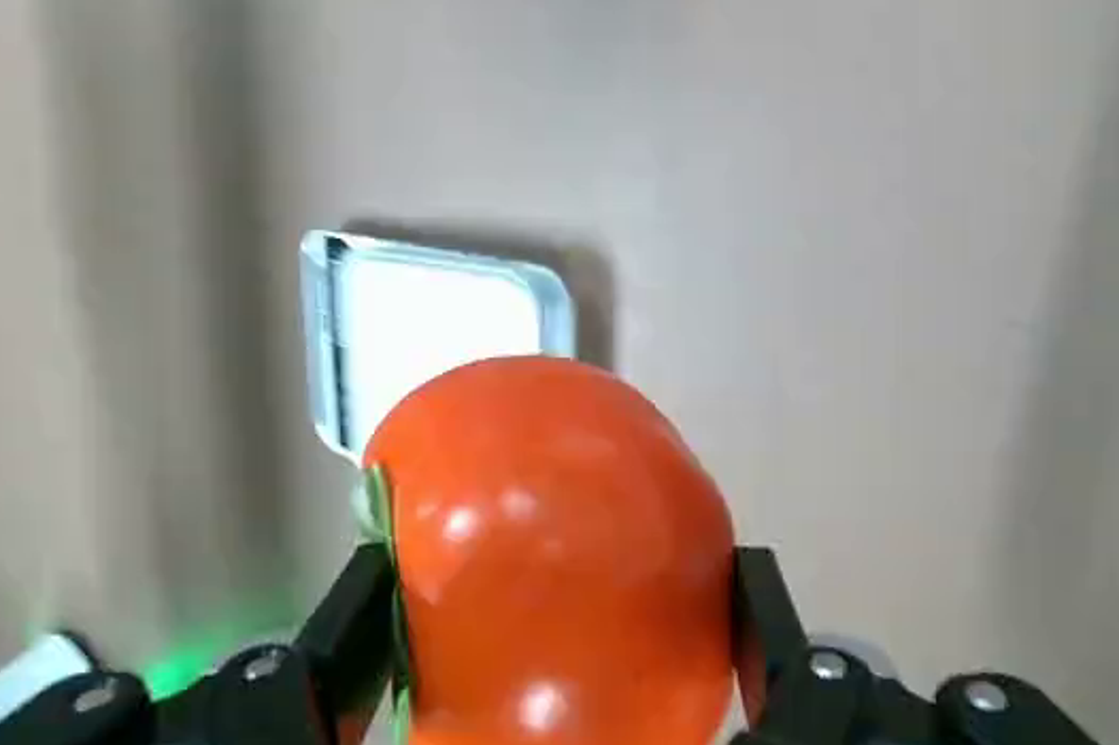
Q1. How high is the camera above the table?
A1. around 345 mm

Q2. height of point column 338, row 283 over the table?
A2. around 29 mm

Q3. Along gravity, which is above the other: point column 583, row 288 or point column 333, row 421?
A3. point column 333, row 421

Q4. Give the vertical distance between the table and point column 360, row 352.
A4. around 26 mm

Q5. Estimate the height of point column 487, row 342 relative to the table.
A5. around 32 mm

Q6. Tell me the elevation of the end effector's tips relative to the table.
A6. around 232 mm

